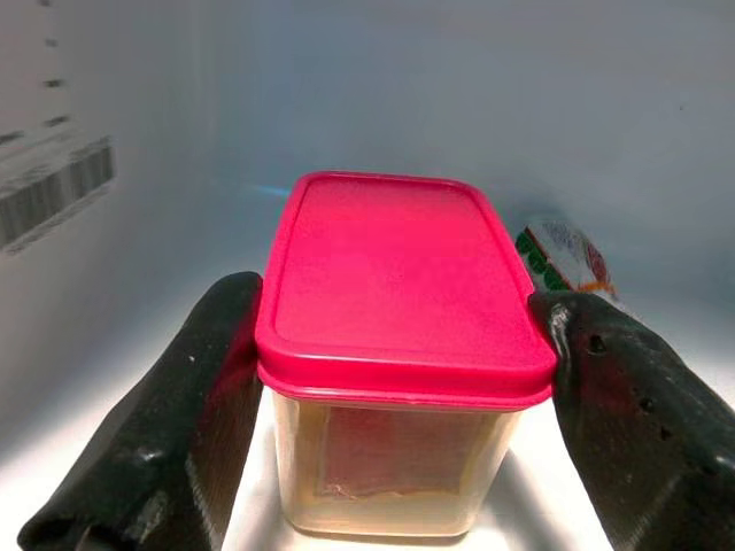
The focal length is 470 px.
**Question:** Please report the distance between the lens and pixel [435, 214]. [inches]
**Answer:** 4.8 inches

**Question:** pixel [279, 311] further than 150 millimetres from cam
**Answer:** no

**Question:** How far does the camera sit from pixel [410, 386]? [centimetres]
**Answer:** 7.7 centimetres

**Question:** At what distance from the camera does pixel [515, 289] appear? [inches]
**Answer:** 3.8 inches

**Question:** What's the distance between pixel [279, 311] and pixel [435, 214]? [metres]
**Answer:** 0.056 metres

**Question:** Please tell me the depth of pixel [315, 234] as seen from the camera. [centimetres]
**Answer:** 10.9 centimetres

